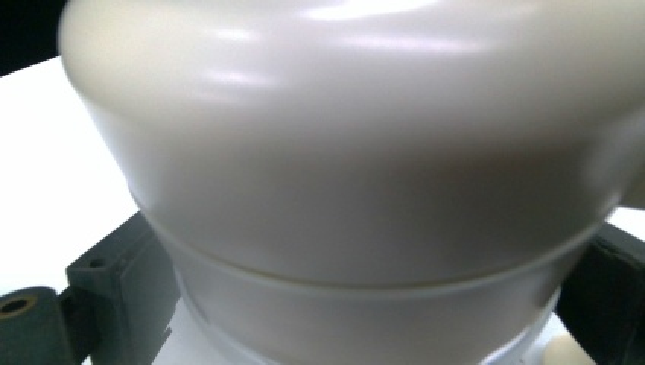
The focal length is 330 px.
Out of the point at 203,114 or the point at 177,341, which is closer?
the point at 203,114

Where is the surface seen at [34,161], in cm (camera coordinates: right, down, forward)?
(-18.5, -1.3, 21.1)

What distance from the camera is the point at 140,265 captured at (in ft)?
0.207

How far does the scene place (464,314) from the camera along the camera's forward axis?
0.061 metres

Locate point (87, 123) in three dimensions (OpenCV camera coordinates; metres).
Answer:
(-0.173, -0.043, 0.242)

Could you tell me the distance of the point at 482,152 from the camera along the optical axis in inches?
1.74

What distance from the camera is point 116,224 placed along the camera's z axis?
169 mm

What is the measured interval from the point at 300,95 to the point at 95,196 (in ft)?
0.618

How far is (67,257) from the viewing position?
155mm

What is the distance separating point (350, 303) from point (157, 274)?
4.1cm

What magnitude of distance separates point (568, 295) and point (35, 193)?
249mm

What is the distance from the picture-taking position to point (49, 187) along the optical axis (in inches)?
7.55

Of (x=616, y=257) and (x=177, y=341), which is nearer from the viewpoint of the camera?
(x=616, y=257)

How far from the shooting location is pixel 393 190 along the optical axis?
0.151 feet

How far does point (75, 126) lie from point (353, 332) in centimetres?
26.8

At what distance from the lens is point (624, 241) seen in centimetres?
6.6

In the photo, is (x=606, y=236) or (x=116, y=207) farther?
(x=116, y=207)

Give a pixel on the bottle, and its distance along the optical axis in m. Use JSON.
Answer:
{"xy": [358, 166], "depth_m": 0.045}
